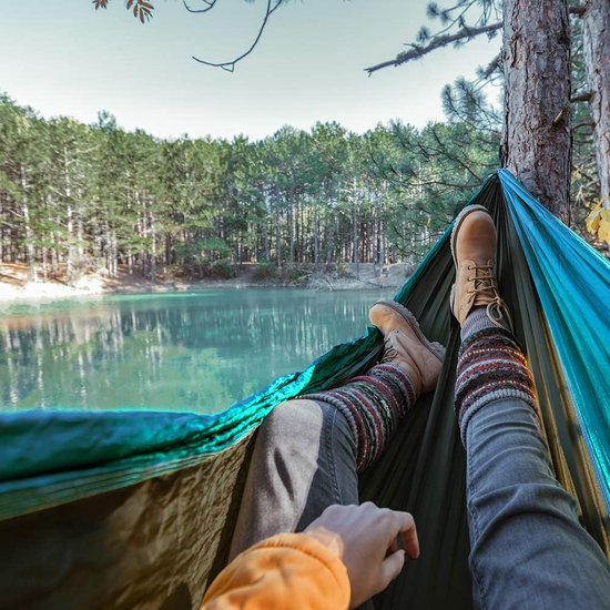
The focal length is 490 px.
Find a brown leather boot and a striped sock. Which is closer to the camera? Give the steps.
Brown leather boot: pixel (476, 267), depth ≈ 100.7 cm
Striped sock: pixel (488, 369), depth ≈ 76.9 cm
Comparison: 76.9 < 100.7
Answer: striped sock
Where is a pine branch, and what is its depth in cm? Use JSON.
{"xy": [434, 46], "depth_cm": 188.5}
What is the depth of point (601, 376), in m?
0.67
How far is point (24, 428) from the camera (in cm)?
40.0
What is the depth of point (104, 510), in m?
0.44
